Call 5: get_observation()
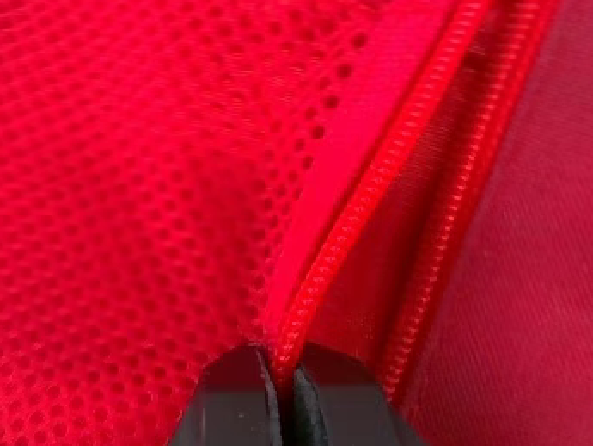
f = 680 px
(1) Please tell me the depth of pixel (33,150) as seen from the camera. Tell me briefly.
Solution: 121 millimetres from the camera.
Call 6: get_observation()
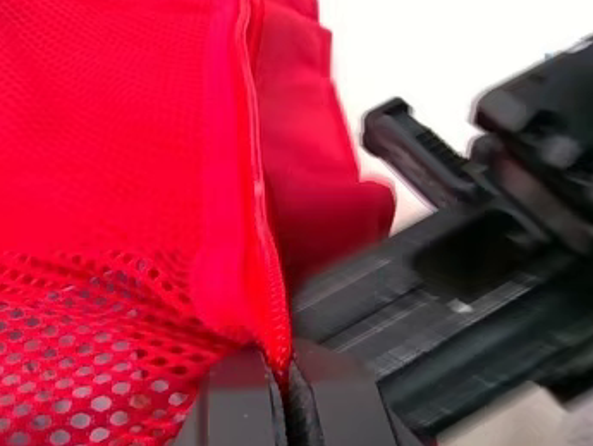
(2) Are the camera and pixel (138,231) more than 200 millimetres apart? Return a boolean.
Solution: false
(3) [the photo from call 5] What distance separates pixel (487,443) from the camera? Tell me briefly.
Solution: 95 millimetres from the camera.
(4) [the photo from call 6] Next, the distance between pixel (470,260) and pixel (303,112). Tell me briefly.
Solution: About 106 millimetres, straight-line.
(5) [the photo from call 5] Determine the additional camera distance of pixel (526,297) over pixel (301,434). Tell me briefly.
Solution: About 26 millimetres further away.
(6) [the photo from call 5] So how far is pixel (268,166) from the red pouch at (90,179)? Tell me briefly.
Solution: Roughly 33 millimetres.
